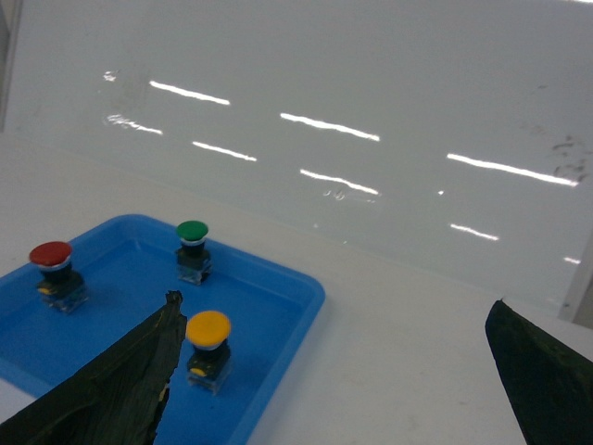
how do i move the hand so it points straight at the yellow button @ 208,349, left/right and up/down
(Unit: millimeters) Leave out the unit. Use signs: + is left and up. [+91, -175]
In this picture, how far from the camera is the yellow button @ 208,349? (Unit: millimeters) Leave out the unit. 313
